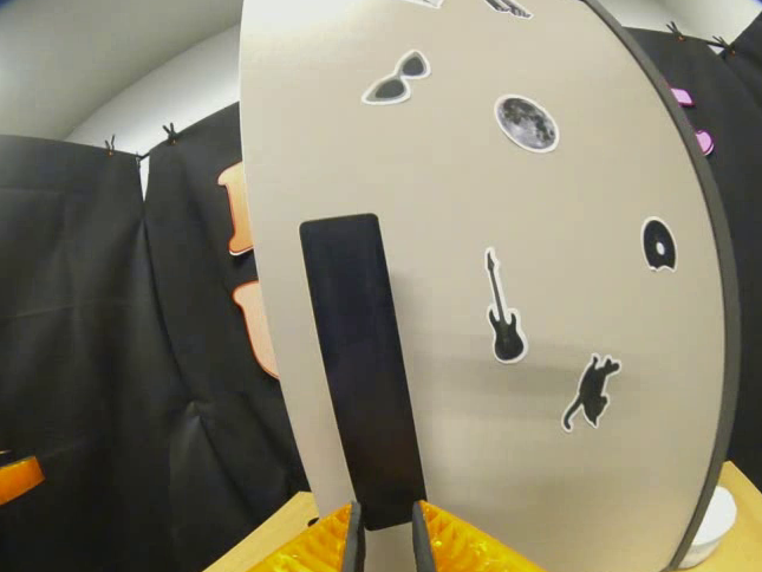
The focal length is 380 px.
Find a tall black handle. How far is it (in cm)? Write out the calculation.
Position in the image: (364, 361)
Endpoints: (327, 378), (403, 365)
Apparent size = √((403 − 327)² + (378 − 365)²) = 77 px
Actual size ≈ 2.6 cm
Distance = focal length × actual size / apparent size = 380 × 2.6 / 77 = 12.8 cm
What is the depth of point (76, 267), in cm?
46.2
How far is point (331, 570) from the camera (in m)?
0.085
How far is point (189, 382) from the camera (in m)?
0.530
